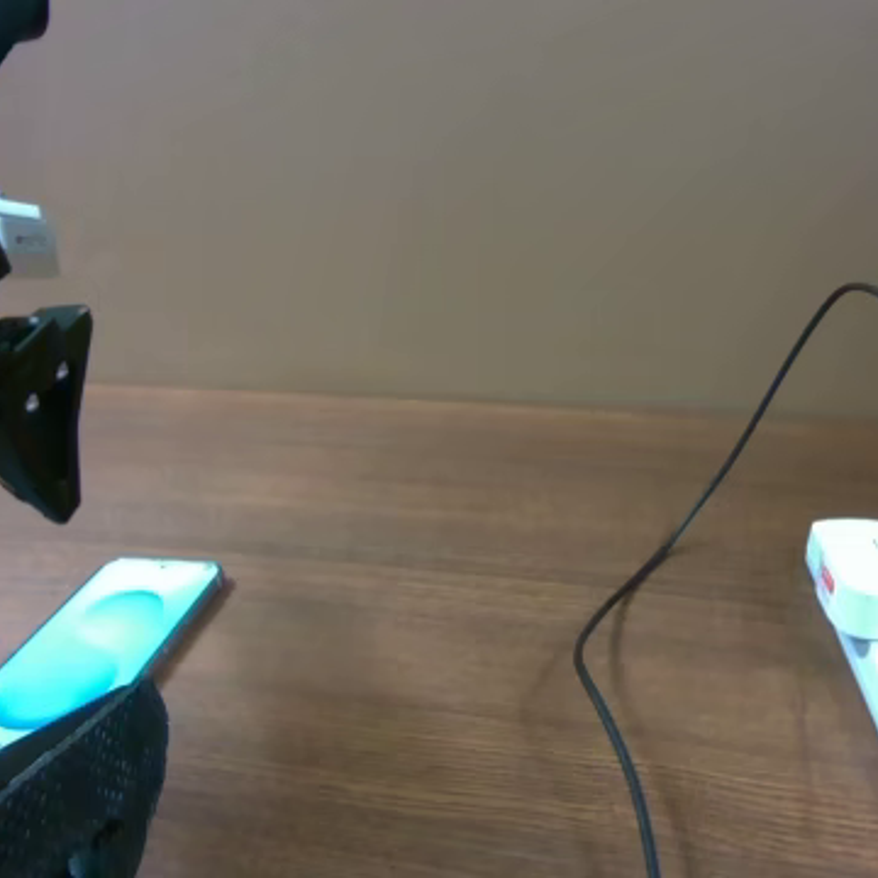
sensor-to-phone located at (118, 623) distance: 38.8cm.
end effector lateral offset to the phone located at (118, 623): 21.3cm left.
